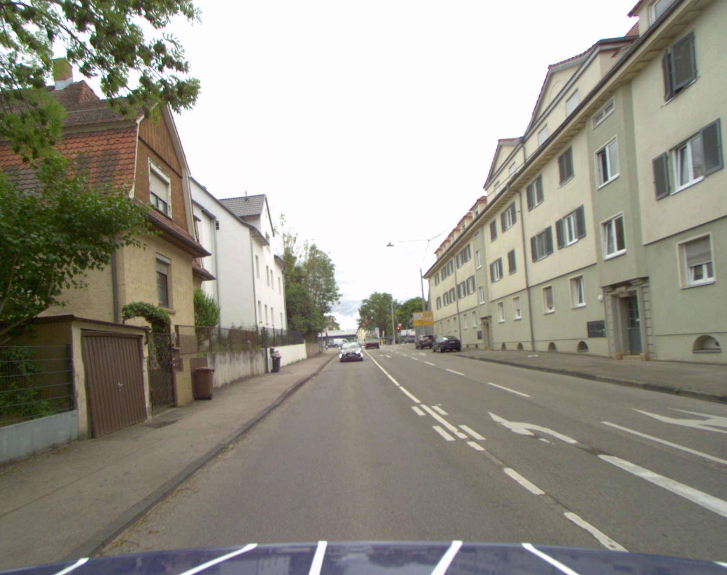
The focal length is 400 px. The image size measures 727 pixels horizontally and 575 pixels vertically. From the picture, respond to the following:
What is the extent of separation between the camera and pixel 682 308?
1372 cm

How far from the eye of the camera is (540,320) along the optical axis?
76.7 feet

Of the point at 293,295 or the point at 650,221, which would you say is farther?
the point at 293,295

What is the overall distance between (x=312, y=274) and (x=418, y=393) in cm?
3326

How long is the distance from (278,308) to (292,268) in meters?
11.9

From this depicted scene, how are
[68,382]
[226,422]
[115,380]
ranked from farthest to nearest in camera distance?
[226,422], [115,380], [68,382]

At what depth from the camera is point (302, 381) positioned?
14984 millimetres

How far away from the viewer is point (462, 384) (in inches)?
515

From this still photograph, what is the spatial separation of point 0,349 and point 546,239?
75.8ft

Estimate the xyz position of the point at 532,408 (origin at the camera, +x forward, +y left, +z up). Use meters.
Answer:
(8.84, -3.64, -2.67)

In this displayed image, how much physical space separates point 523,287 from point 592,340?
730cm

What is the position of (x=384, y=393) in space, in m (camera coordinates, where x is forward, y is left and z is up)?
(11.79, -0.58, -3.18)

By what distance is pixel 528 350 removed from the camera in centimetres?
2509

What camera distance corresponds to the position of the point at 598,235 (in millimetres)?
17604

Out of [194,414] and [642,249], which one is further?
[642,249]

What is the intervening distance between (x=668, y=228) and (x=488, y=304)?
1742cm

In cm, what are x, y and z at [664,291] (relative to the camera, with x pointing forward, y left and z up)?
(1447, -988, -26)

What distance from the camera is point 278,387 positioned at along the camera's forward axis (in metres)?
13.2

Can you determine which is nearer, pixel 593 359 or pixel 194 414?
pixel 194 414

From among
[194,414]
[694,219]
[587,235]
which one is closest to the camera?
[194,414]

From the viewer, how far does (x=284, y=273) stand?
35053mm

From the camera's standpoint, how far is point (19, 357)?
5776mm

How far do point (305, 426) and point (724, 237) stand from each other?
12.7m
